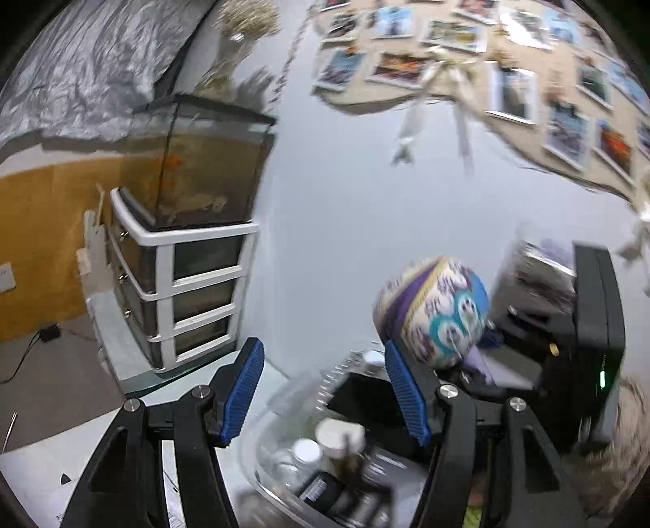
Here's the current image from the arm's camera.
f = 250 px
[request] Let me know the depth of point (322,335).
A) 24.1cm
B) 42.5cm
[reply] B) 42.5cm
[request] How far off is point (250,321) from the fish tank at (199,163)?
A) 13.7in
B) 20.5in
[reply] A) 13.7in
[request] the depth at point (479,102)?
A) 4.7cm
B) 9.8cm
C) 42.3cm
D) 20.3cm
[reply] D) 20.3cm
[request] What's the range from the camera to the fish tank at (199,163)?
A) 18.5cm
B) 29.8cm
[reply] B) 29.8cm
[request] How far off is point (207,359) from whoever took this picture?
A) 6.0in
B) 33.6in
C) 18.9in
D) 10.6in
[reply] C) 18.9in
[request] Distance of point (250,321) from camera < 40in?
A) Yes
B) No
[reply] A) Yes
